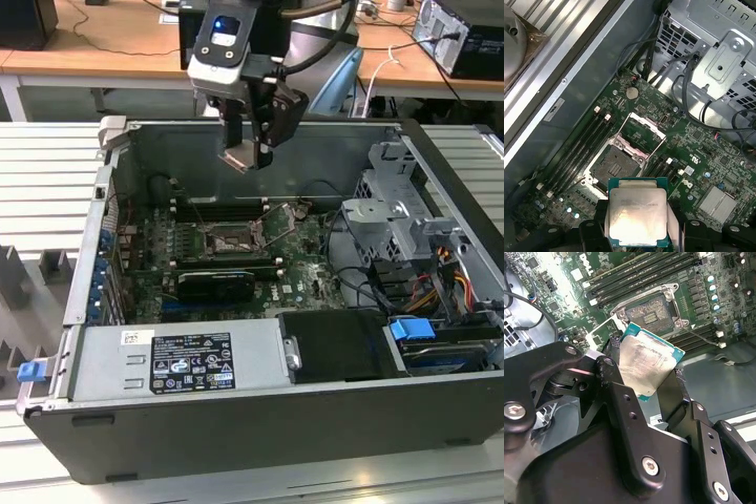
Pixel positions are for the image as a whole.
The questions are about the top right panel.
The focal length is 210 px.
[request] Estimate the camera's range to the point at 730,37. (Unit: m) No need to be exact.
[reply] 0.26 m.
[request] Estimate the camera's range to the point at 730,217. (Unit: m) No need to be exact.
[reply] 0.32 m.
[request] Estimate the camera's range to the cpu cover at 641,132. (Unit: m) No need to be exact.
[reply] 0.33 m.
[request] Estimate the camera's range to the point at 647,18. (Unit: m) No need to be exact.
[reply] 0.31 m.
[request] Estimate the camera's range to the point at 611,33. (Unit: m) No need to be exact.
[reply] 0.20 m.
[request] Estimate the camera's range to the point at 655,212. (Unit: m) No need to be exact.
[reply] 0.15 m.
